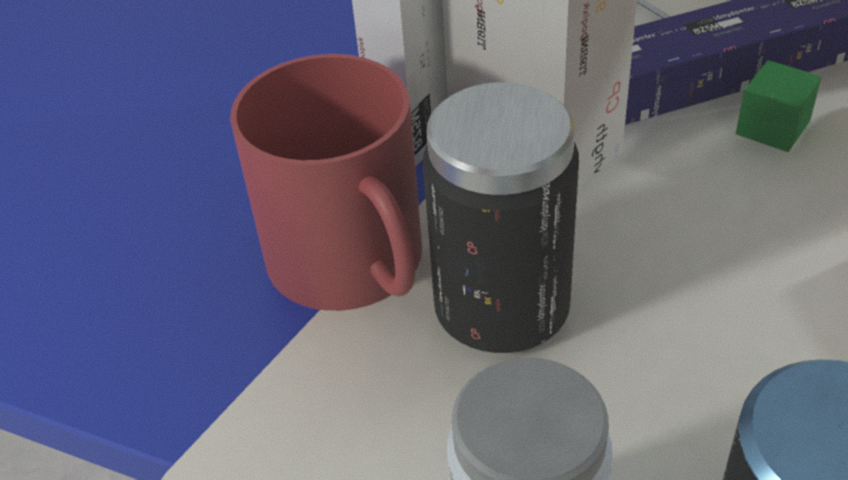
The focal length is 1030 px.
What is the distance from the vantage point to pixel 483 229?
0.467m

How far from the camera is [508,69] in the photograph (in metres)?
0.578

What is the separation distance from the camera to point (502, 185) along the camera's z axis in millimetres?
450

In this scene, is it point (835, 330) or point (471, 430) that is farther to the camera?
point (835, 330)

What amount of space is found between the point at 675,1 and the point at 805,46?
0.120m

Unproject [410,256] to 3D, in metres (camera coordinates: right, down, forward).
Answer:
(-0.007, 0.008, 0.500)

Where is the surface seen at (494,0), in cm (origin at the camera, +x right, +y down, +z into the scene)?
(3.8, -13.0, 55.5)

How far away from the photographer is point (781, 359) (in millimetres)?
522

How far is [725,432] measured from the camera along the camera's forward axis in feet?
1.618

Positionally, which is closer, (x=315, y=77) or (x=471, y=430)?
(x=471, y=430)

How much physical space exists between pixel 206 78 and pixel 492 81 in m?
0.236

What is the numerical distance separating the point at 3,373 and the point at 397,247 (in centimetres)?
22.7

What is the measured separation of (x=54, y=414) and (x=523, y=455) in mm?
276

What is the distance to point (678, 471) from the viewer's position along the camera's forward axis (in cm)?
48.0

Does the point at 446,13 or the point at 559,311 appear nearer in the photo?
the point at 559,311

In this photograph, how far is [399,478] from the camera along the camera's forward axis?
486 millimetres

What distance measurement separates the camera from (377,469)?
19.29 inches
